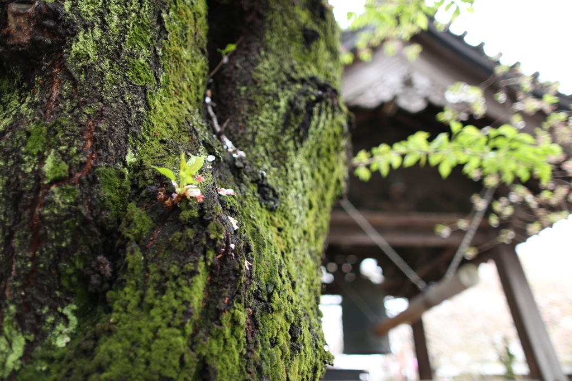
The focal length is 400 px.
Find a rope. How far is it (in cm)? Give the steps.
Location: (382, 244)
Edge pixels: (341, 200), (425, 289)
Apparent size = √((425 - 341)² + (289 - 200)²) = 122 px
Physical size ≈ 148.9 cm
Depth = focal length × physical size / apparent size = 400 × 148.9 / 122 = 488.2 cm
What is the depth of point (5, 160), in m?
1.61
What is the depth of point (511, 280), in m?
4.63
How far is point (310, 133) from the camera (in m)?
2.22
